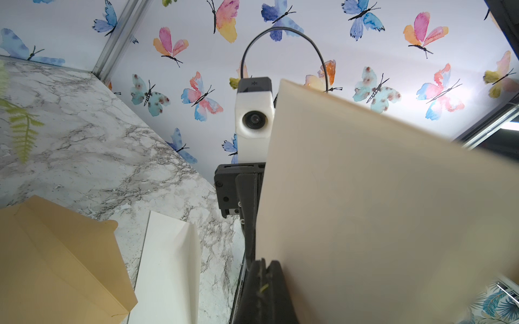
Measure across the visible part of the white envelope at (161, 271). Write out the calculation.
Actual size ≈ 12.3 cm
Edges: (139, 267), (199, 279)
Size in the image = √((199 - 139)² + (279 - 267)²) = 61 px
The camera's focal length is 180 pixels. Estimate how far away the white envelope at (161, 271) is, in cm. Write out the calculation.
Depth = focal length × actual size / size in the image = 180 × 12.3 / 61 = 36.3 cm
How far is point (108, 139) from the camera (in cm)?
47.4
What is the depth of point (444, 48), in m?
0.54
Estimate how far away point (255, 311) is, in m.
0.06
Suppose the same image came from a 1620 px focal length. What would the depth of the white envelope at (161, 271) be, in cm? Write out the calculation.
Depth = focal length × actual size / size in the image = 1620 × 12.3 / 61 = 326.7 cm
